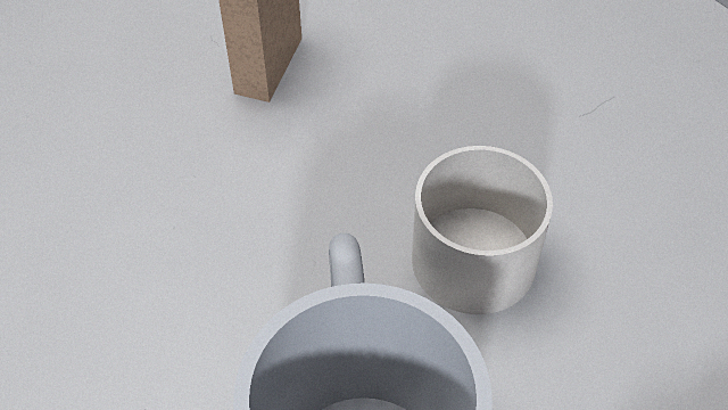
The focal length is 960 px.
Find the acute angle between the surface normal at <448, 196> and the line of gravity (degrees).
90
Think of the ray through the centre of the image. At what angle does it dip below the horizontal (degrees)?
54
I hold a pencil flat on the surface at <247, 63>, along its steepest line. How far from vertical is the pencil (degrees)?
0
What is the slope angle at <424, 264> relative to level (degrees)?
90
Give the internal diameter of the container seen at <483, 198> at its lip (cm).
4.4
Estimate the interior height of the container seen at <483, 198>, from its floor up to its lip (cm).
3.6
